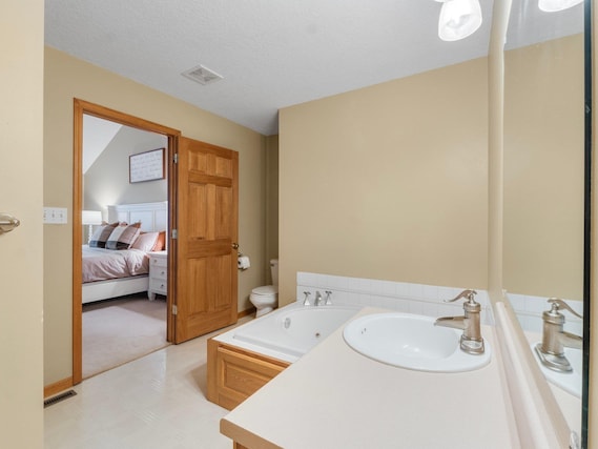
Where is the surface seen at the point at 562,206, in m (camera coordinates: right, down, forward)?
(0.37, -0.03, 0.37)

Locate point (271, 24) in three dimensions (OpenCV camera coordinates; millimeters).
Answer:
(-164, -1227, 1690)

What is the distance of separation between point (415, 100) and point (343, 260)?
146cm

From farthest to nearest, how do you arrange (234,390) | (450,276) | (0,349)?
(450,276)
(234,390)
(0,349)

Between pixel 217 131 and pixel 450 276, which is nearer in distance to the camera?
pixel 450 276

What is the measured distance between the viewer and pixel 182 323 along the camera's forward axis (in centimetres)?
262

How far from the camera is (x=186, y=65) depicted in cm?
213

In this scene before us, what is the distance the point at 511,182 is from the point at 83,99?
2676mm

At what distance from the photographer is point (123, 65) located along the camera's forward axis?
2142 millimetres

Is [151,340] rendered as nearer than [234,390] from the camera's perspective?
No

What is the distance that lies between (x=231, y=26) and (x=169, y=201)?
162 centimetres

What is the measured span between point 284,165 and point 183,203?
105 centimetres

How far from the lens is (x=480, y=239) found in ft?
6.19

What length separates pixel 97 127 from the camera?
4930 millimetres

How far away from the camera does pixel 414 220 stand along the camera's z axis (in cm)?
215

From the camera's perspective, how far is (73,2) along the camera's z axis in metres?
1.56

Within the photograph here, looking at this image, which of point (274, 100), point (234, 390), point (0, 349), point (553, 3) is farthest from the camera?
point (274, 100)

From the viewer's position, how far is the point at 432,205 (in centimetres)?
207

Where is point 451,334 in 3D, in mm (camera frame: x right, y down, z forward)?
(685, 494, 1195)

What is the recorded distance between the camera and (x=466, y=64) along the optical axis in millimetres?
1952

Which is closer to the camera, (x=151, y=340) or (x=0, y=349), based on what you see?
(x=0, y=349)

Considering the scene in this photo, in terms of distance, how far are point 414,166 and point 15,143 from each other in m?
2.24

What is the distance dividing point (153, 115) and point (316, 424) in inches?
107
